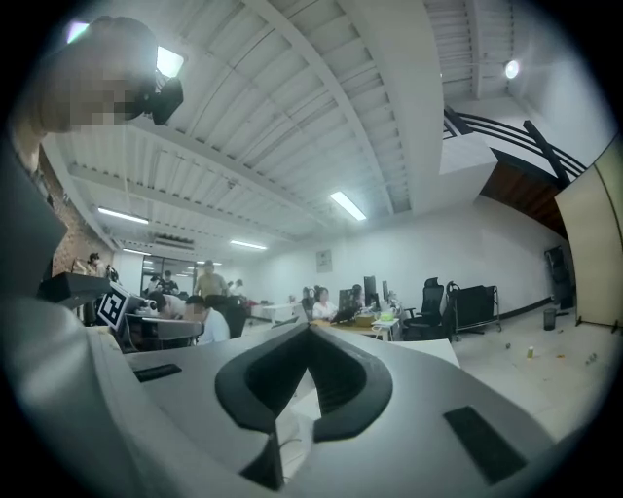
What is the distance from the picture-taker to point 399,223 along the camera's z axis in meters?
3.64

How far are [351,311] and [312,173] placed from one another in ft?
7.76

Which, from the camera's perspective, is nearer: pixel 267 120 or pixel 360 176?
pixel 267 120

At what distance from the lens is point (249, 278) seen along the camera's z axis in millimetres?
5973

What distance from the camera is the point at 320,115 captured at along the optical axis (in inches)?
56.51

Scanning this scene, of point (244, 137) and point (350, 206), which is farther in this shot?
point (350, 206)

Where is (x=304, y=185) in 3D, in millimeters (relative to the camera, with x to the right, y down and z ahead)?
(-97, -1333, 2804)

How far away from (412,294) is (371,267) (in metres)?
1.25

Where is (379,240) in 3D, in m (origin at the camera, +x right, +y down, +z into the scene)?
(1.951, -0.295, 3.845)

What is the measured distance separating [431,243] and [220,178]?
4.95 m

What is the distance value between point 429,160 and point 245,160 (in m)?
2.83

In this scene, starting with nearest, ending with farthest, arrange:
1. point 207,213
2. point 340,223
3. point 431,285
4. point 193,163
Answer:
point 193,163, point 431,285, point 207,213, point 340,223

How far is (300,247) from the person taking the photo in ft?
16.79

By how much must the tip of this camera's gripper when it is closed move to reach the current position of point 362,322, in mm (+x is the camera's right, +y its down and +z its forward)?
(632, 778, 1453)

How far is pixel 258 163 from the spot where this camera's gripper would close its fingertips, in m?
2.66

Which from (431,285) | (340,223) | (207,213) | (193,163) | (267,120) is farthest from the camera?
(340,223)

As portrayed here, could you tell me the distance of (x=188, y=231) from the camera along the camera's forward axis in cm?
409.1

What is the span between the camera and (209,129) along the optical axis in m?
1.39

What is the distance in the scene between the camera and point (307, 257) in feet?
16.04

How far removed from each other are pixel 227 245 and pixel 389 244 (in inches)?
230.43

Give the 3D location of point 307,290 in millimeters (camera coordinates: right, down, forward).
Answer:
(-37, 755, 2776)

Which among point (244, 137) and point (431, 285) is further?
point (431, 285)

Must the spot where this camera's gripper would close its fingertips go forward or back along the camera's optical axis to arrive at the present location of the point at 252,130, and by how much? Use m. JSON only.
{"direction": "forward", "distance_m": 1.450}

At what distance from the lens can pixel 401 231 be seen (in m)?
3.58

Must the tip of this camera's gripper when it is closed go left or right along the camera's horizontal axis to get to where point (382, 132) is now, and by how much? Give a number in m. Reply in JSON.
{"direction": "right", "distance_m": 1.059}

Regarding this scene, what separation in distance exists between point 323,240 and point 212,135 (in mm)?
3904

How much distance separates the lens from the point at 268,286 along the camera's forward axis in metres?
5.50
